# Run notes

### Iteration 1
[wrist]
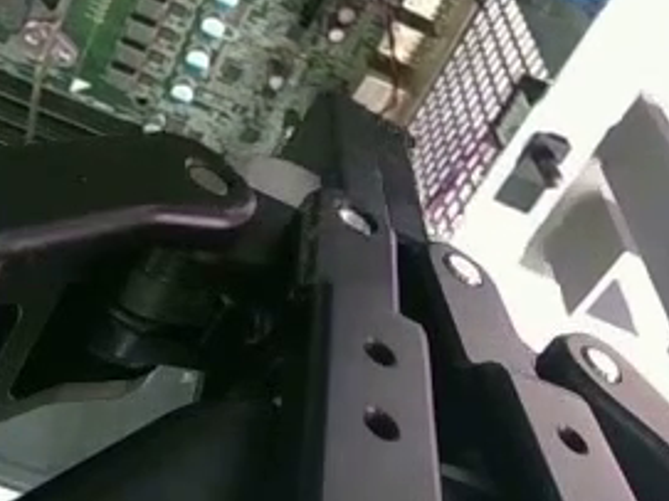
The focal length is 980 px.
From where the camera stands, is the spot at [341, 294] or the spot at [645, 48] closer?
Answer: spot at [341, 294]
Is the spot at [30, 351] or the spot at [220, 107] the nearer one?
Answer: spot at [30, 351]

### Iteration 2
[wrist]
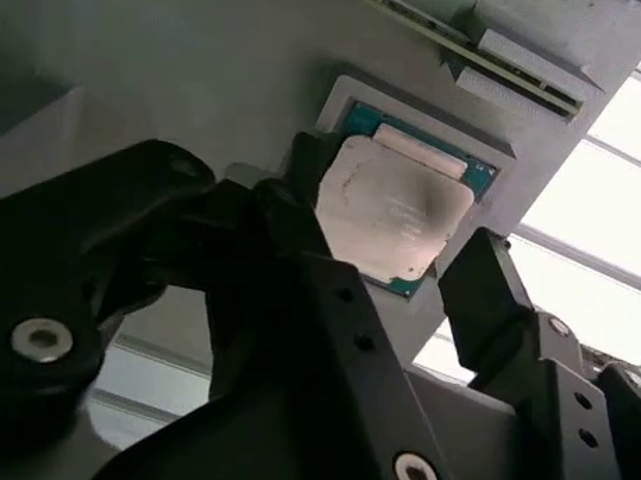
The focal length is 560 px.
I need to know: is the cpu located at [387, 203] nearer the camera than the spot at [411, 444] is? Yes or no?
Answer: No
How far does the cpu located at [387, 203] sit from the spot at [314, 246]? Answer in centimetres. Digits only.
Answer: 6.2

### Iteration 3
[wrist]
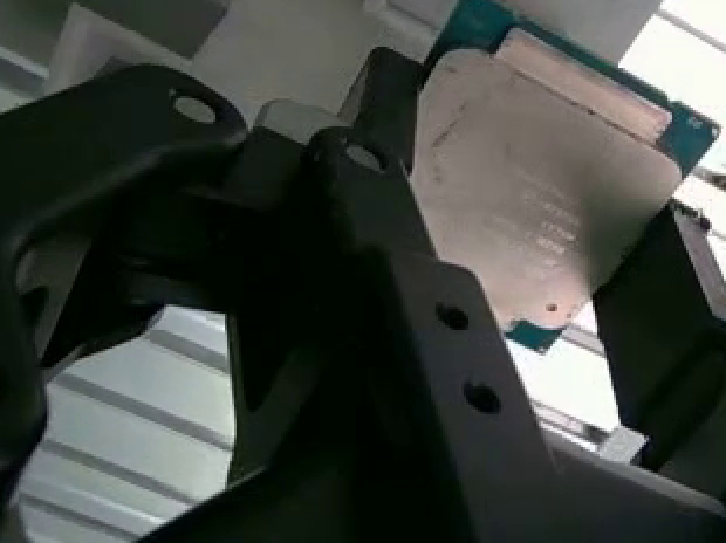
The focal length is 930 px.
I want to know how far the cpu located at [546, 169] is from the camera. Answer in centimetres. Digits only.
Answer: 14.3
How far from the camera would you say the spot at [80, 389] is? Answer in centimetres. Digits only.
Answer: 38.3
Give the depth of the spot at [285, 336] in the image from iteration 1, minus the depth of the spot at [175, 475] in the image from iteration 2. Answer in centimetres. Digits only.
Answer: 4.2
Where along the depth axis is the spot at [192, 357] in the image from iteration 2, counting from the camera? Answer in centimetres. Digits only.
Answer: 23.6
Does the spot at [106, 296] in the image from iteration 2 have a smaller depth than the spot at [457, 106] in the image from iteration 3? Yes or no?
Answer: Yes
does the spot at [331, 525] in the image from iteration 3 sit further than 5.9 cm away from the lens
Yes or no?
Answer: Yes
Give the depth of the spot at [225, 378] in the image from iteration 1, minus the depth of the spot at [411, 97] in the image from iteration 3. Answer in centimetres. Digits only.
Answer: -2.1
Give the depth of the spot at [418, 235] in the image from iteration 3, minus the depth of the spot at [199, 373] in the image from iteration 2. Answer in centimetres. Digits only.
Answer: -14.2
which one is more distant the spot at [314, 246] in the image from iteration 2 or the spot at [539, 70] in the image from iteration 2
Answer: spot at [539, 70] in the image from iteration 2
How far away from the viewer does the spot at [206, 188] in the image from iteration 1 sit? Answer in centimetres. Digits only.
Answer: 11.3
